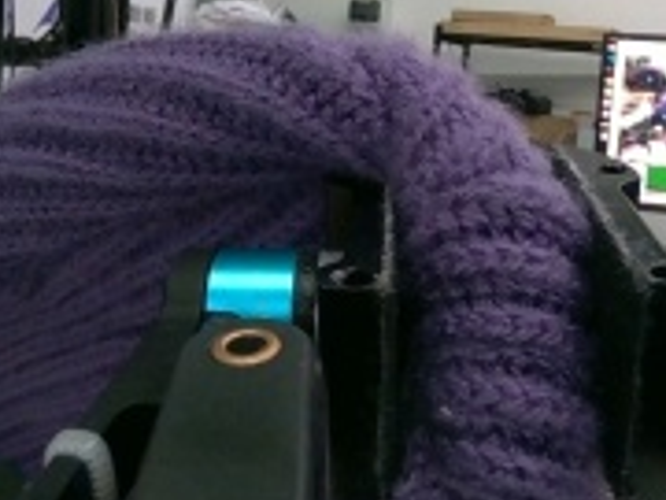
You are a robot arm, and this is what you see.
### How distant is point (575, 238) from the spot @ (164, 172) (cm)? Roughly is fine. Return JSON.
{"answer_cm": 5}

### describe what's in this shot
A fuzzy purple ribbed knit item is draped over and between dark gripper parts, one with a shiny blue cylinder, with a lit screen and a bench or shelf in the background.

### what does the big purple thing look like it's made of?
fuzzy knitted yarn

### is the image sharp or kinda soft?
soft and a bit blurry

